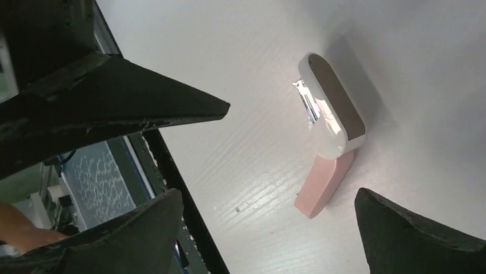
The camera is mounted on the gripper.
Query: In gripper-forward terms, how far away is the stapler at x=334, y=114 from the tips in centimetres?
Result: 4.5 cm
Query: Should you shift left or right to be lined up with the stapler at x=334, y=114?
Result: right
